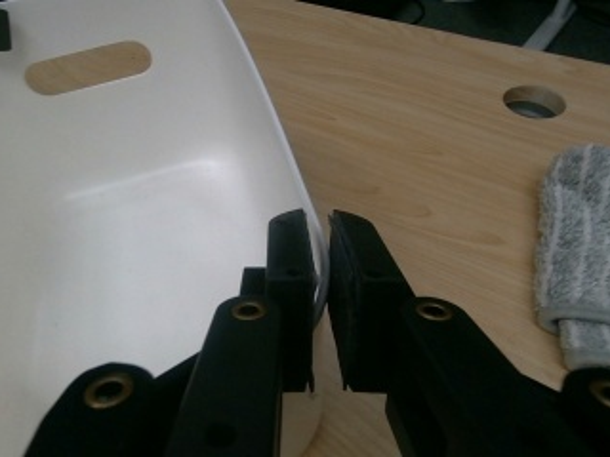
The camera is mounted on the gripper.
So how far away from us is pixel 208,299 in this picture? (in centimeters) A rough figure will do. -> Roughly 24 centimeters from the viewpoint.
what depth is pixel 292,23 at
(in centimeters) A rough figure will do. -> Close to 50 centimeters.
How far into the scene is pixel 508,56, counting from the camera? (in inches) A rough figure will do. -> Somewhere near 17 inches.
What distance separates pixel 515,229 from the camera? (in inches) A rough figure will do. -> That's 11 inches.
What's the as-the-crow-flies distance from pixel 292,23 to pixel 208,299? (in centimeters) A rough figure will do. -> Around 39 centimeters, point to point.
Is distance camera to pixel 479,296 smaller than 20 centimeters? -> no
